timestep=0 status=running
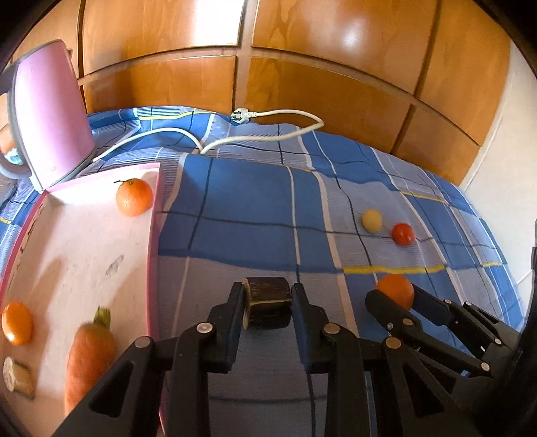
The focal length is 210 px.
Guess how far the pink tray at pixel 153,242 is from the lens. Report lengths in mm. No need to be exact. 139 millimeters
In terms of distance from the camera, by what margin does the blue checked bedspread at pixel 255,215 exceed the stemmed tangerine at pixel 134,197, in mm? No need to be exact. 44 millimeters
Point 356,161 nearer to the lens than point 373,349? no
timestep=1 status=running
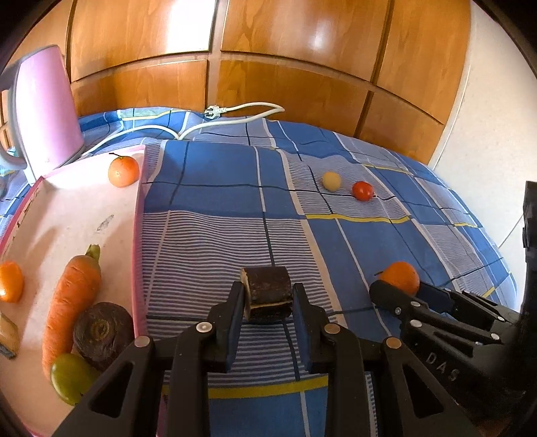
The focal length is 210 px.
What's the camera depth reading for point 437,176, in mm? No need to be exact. 464 millimeters
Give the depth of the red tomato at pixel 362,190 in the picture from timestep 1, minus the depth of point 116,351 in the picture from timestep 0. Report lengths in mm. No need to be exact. 152 millimeters
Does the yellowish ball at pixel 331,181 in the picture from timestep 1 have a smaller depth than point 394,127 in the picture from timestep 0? yes
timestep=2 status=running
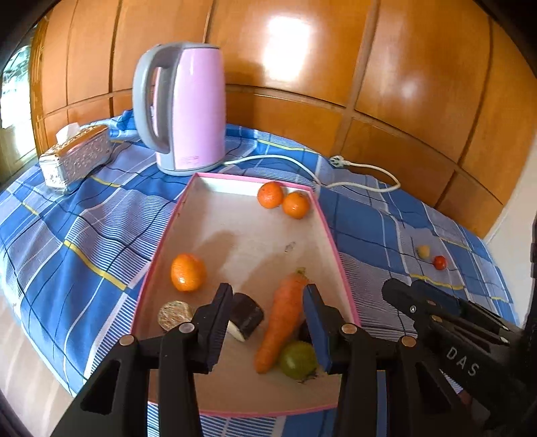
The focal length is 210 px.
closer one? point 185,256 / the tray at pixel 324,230 point 185,256
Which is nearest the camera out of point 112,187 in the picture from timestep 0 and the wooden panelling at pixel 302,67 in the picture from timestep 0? point 112,187 in the picture from timestep 0
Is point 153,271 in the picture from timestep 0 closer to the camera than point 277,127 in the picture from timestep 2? yes
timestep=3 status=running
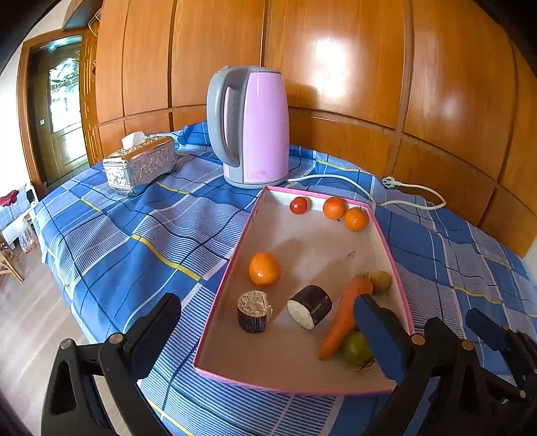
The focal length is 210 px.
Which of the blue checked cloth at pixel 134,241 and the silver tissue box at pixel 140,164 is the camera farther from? the silver tissue box
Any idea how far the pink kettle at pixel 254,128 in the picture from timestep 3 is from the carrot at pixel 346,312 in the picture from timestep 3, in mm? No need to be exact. 320 millimeters
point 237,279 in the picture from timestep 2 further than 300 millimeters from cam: no
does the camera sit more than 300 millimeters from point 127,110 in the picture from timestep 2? yes
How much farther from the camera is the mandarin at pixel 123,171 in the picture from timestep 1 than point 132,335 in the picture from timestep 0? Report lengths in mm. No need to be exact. 70 millimeters
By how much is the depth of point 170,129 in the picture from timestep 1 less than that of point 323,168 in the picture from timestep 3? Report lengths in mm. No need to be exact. 192 millimeters
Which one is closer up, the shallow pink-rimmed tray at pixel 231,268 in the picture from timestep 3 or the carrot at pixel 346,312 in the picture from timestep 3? the carrot
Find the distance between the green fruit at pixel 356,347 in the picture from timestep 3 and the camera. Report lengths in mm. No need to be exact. 139 millimeters
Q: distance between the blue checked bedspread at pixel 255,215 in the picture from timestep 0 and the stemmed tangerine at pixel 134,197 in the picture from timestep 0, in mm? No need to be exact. 121 millimeters
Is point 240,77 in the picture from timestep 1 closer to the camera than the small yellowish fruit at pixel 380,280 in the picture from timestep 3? no
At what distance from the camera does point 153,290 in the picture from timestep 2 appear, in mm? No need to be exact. 163 millimeters
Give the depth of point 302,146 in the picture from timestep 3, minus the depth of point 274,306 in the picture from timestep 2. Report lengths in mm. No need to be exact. 361 millimeters
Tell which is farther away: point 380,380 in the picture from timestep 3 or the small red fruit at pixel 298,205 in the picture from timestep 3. the small red fruit at pixel 298,205 in the picture from timestep 3
